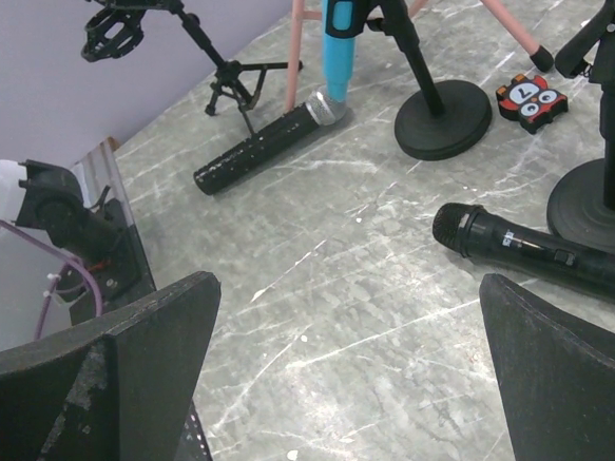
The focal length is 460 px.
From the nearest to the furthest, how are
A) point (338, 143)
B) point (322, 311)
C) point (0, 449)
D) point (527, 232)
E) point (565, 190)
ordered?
point (0, 449), point (527, 232), point (565, 190), point (322, 311), point (338, 143)

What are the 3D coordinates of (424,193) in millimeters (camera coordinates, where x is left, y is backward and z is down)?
(-128, -487, -40)

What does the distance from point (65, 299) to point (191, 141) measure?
0.30m

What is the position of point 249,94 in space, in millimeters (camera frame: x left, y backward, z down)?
(93, -763, -223)

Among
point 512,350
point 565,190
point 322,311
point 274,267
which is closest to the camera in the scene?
point 512,350

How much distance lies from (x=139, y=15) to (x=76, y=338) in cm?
58.5

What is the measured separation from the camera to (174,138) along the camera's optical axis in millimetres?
808

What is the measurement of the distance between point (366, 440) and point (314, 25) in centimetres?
67.2

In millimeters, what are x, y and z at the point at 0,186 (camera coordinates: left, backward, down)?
(349, -567, -51)

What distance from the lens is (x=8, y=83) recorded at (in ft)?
2.62

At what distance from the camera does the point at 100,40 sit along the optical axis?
58.8cm

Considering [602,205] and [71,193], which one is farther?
[71,193]

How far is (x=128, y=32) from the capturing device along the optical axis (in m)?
0.58

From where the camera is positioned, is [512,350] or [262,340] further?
[262,340]

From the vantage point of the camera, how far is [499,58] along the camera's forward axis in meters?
0.54

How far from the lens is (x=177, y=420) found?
12.5 cm

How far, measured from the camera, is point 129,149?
0.86 m

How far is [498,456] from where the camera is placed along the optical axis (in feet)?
1.07

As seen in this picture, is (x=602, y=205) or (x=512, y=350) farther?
(x=602, y=205)

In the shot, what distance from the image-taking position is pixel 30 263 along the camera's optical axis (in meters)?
0.80

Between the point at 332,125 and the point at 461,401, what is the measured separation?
15.63 inches

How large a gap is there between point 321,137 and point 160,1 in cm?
25.4

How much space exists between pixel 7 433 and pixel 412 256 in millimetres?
411
